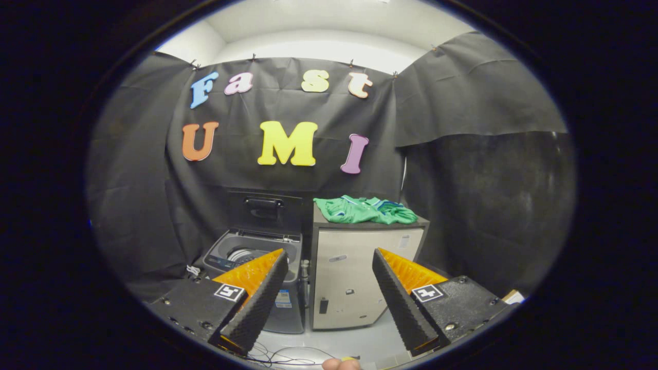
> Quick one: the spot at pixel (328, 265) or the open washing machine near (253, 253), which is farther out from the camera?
The open washing machine near (253, 253).
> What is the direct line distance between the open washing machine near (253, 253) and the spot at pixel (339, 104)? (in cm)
108.8 cm.
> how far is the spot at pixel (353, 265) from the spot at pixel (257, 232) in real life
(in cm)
48.4 cm.
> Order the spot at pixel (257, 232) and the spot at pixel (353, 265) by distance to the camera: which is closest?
The spot at pixel (353, 265).
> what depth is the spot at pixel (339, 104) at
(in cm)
94.1 cm.
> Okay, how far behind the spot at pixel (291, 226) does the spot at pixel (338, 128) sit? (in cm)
24.8 cm.
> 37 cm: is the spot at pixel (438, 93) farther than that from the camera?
Yes.
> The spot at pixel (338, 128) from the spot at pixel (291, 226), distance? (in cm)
71.5 cm.
